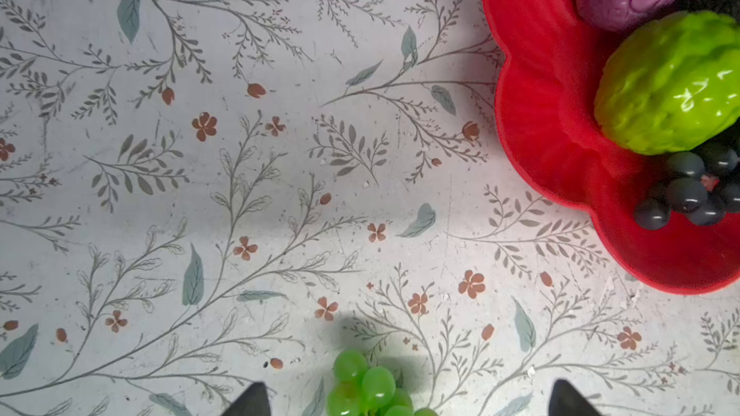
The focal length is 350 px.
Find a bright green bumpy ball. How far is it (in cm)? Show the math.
Pixel: (684, 74)
Edge pixels: (645, 24), (710, 137)
Apparent span = √((710 − 645)² + (137 − 24)²) = 130 px
Physical span ≈ 6.5 cm
Depth = focal length × physical span / apparent span = 350 × 6.5 / 130 = 17.5 cm
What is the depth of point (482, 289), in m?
0.225
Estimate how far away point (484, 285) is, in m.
0.225
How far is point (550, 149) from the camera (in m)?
0.218
